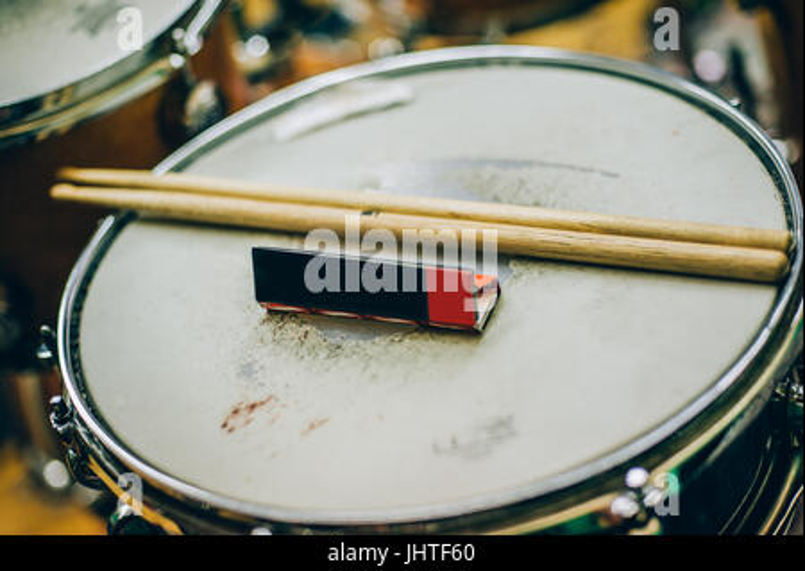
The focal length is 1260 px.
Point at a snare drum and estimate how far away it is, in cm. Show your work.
Pixel: (439, 396)
Edge pixels: (63, 364), (798, 289)
Apparent size = √((798 - 63)² + (364 - 289)²) = 739 px
Actual size ≈ 35.5 cm
Depth = focal length × actual size / apparent size = 1260 × 35.5 / 739 = 60.5 cm
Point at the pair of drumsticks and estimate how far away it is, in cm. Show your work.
Pixel: (439, 217)
Edge pixels: (58, 185), (788, 255)
Apparent size = √((788 - 58)² + (255 - 185)²) = 733 px
Actual size ≈ 37.2 cm
Depth = focal length × actual size / apparent size = 1260 × 37.2 / 733 = 63.9 cm
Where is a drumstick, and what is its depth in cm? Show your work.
Pixel: (401, 222)
Edge pixels: (52, 190), (788, 265)
Apparent size = √((788 - 52)² + (265 - 190)²) = 740 px
Actual size ≈ 36.4 cm
Depth = focal length × actual size / apparent size = 1260 × 36.4 / 740 = 62.0 cm
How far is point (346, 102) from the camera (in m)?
0.766
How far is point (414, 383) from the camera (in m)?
0.592
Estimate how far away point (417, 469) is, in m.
0.556
